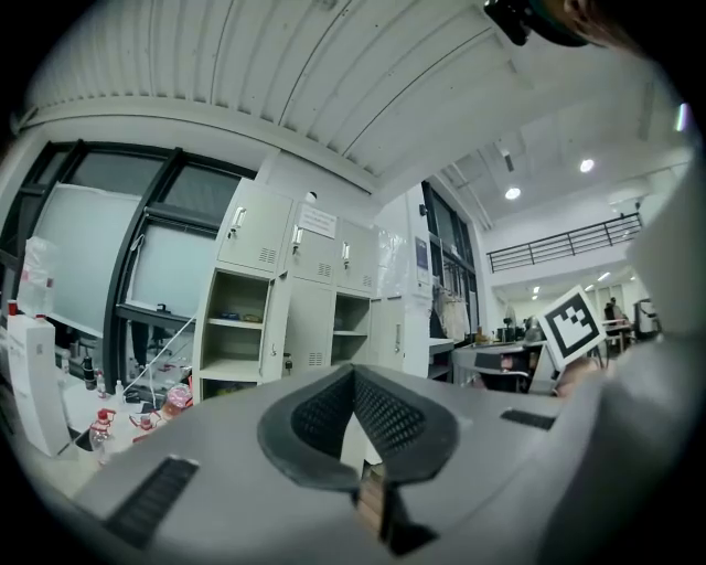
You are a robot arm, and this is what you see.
<question>For this image, is the camera closer to the surface at <478, 284> or not, when compared with the surface at <452, 377>? True or false?</question>
<answer>false</answer>
<question>Estimate how far from the lens the surface at <415, 241> is.</question>
<answer>7.4 feet</answer>
<question>How distant is the surface at <494, 317> from the surface at <434, 208>?</question>
<answer>13.6 feet</answer>
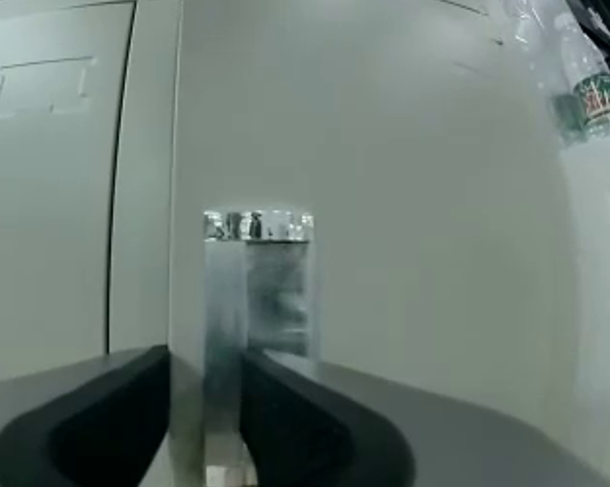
<question>For this image, is the camera closer to the surface at <174, 26> or not, when compared with the surface at <36, 121>? True or false?</question>
<answer>false</answer>
<question>Estimate how far from the lens the surface at <135, 289> is.</question>
<answer>0.4 feet</answer>
<question>How distant is the surface at <371, 187> from the surface at <174, 26>?</question>
<answer>0.5 feet</answer>
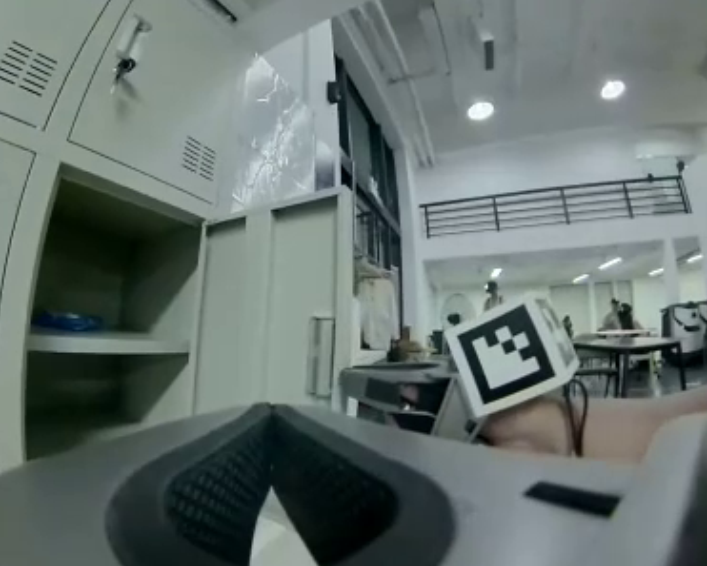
<question>For this image, is the camera closer to the surface at <486, 427> or not, when compared with the surface at <374, 300>? True or false?</question>
<answer>true</answer>
<question>Estimate how far from the lens the surface at <357, 77> is.</question>
<answer>12.8 feet</answer>
<question>How distant is the surface at <39, 151> from the surface at <357, 77>?</question>
<answer>15.8 feet</answer>
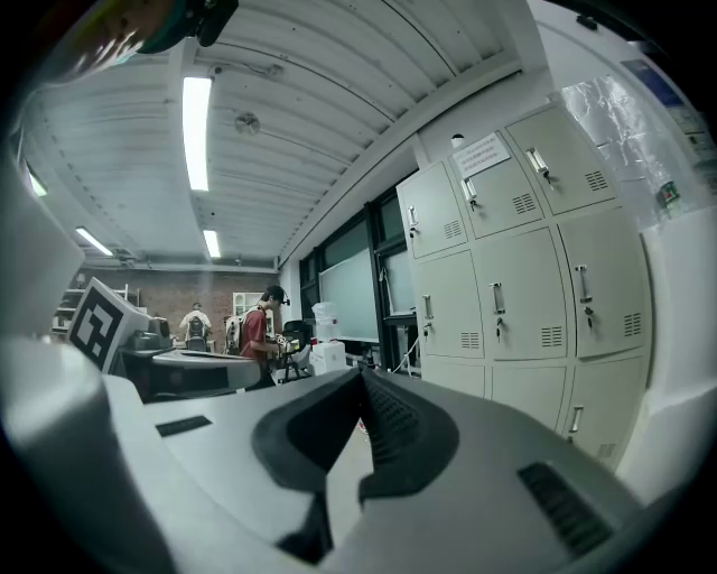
<question>For this image, is the camera closer to the surface at <313, 196> or not, when compared with the surface at <473, 348>? True or false?</question>
<answer>false</answer>
<question>Estimate how far from the lens the surface at <383, 148> is.</question>
<answer>4.7 feet</answer>
<question>How distant is the surface at <283, 155> from the surface at <383, 148>?</question>
<answer>3.6 feet</answer>
